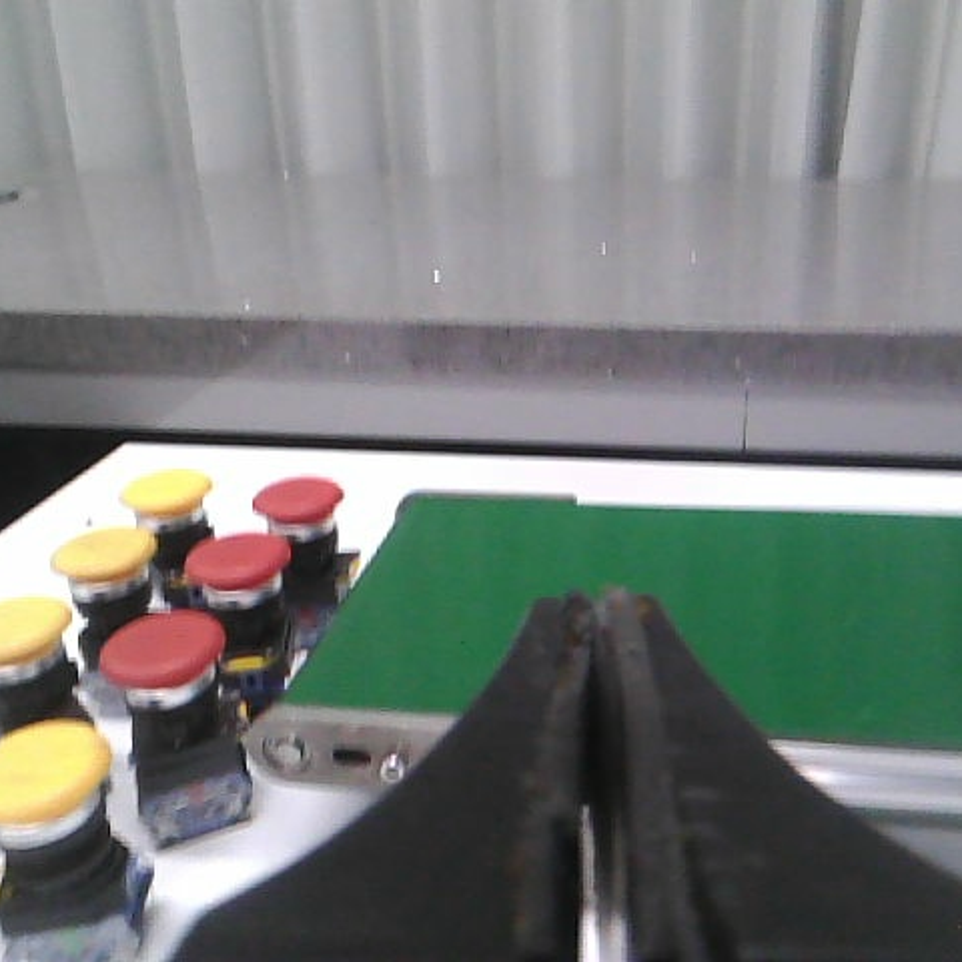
how far between the red button near (169, 650) and the outer yellow button near (43, 770)

About 5.7 cm

Is the red button near (169, 650) more than 4.7 cm in width? Reply YES or NO.

NO

Next: the outer yellow button near (43, 770) or the red button near (169, 650), which is closer to the camera?

The outer yellow button

